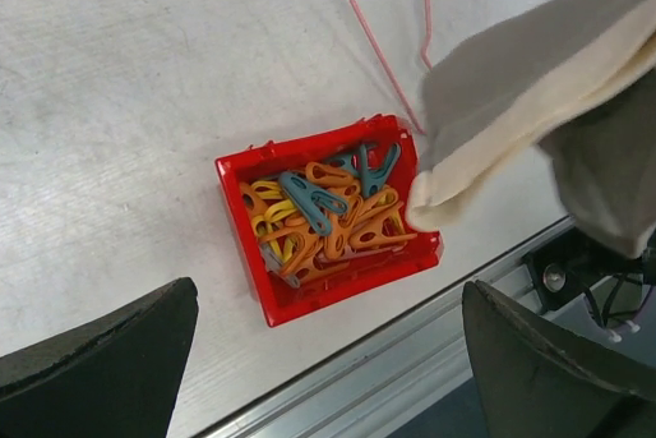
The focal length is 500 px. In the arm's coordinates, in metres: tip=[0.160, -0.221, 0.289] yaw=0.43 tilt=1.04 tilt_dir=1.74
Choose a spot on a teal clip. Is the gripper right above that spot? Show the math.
Teal clip: pixel (309, 197)
Where the gripper would land: (207, 281)
Gap right in the image ≈ 0.063 m
Gap up in the image ≈ 0.063 m
Image right, in the arm's axes = (cos(yaw), sin(yaw)) = (cos(0.43), sin(0.43)) = (0.909, 0.417)
Image up, in the arm's axes = (-sin(yaw), cos(yaw)) = (-0.417, 0.909)
Move = gap right × image right + gap up × image up = 0.063 × (0.909, 0.417) + 0.063 × (-0.417, 0.909) = (0.031, 0.084) m
New position = tip + move = (0.160, -0.221) + (0.031, 0.084) = (0.191, -0.137) m
Length of the move = √(0.031² + 0.084²) = 0.090 m
Lined up (within 0.02 m)? 0.090 ≥ 0.02, so no
